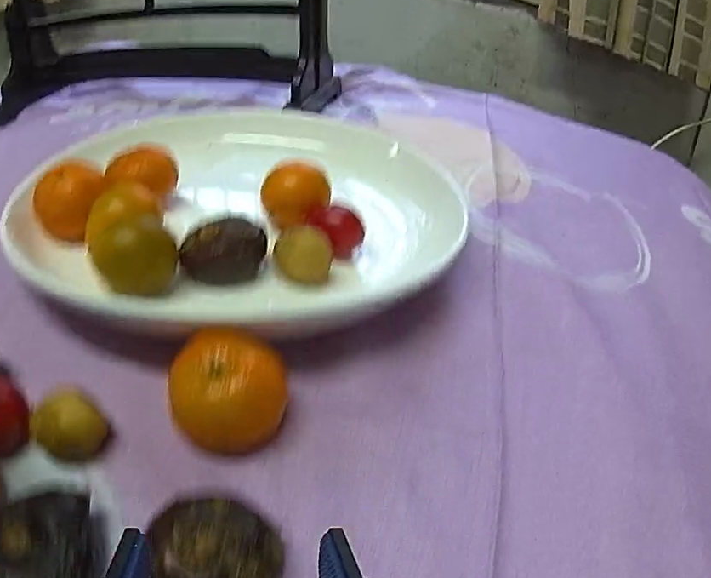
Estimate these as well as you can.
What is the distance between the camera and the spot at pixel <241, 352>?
Approx. 177 mm.
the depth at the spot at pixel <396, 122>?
Approx. 455 mm.
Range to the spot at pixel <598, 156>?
Approx. 469 mm.
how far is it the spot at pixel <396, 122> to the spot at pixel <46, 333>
Approx. 346 mm.
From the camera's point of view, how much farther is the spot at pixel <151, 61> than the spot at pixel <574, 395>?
Approx. 271 mm.
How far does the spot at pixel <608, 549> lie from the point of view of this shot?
Approx. 162 mm.
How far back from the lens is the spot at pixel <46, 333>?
Approx. 215 mm.
